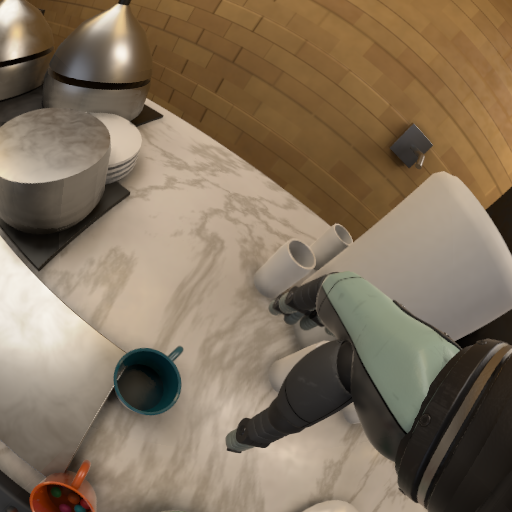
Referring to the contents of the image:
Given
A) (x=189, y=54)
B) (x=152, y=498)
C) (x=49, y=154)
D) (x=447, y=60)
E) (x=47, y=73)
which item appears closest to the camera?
(x=152, y=498)

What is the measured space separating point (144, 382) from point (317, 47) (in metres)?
1.611

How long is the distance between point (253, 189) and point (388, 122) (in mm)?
1035

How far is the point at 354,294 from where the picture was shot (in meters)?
0.107

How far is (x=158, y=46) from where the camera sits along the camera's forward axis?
121.2 cm

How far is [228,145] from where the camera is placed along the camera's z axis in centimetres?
159.4

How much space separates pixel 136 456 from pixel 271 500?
0.249 metres

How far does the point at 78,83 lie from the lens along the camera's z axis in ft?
1.390

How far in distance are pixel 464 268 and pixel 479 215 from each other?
0.258 feet

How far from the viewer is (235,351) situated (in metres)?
0.447

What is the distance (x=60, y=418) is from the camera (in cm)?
21.1

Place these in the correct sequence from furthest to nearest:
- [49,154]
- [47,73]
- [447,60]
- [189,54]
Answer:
1. [189,54]
2. [447,60]
3. [47,73]
4. [49,154]

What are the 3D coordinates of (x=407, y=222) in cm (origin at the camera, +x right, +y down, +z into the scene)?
(24.7, -5.5, 35.5)

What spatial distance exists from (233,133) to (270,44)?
2.115 ft

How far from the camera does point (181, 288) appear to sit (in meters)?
0.463

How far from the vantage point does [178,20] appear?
106.6 centimetres

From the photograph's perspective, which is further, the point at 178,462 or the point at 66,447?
the point at 178,462

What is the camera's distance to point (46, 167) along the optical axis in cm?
27.6

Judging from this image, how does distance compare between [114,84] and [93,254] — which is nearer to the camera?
[93,254]

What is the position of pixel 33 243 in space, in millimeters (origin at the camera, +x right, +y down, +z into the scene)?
(-397, -22, 323)

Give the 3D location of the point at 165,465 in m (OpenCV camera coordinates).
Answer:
(-0.135, 0.313, 0.265)

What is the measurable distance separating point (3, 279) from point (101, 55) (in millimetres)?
552

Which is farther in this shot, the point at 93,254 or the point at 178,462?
the point at 93,254
